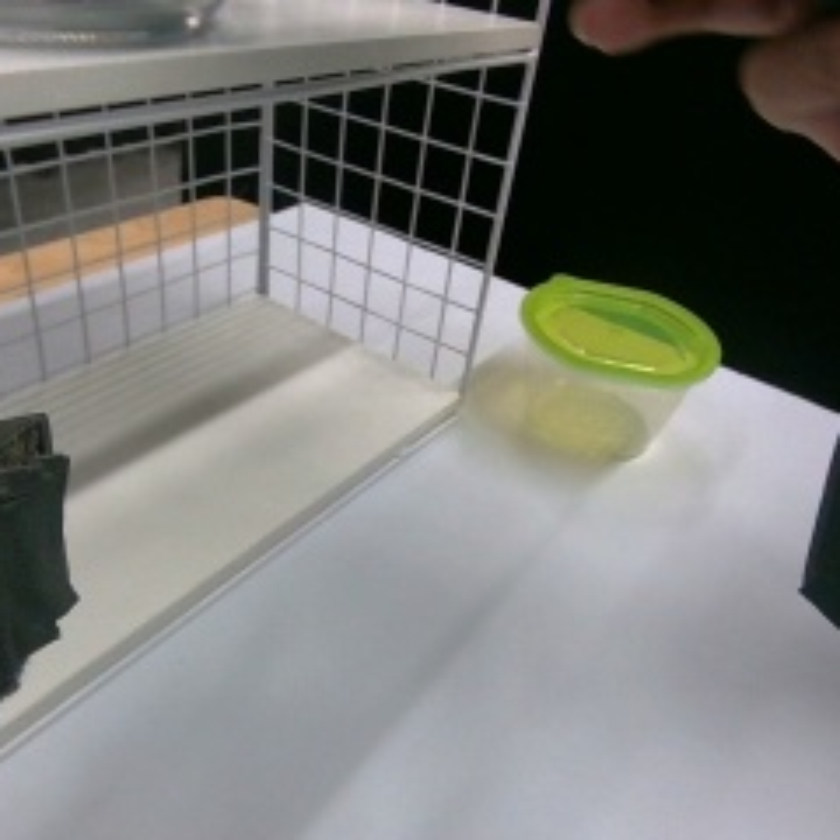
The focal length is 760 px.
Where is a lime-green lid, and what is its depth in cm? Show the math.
Position in the image: (607, 327)
Edge pixels: (524, 311), (719, 353)
Size in pixels = sqrt((719 - 524)^2 + (353 - 311)^2) = 199 px
Actual size: about 10.1 cm
Depth = focal length * actual size / size in pixels = 760 * 10.1 / 199 = 38.6 cm
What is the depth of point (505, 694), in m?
0.282
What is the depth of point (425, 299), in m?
0.531
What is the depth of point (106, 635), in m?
0.268
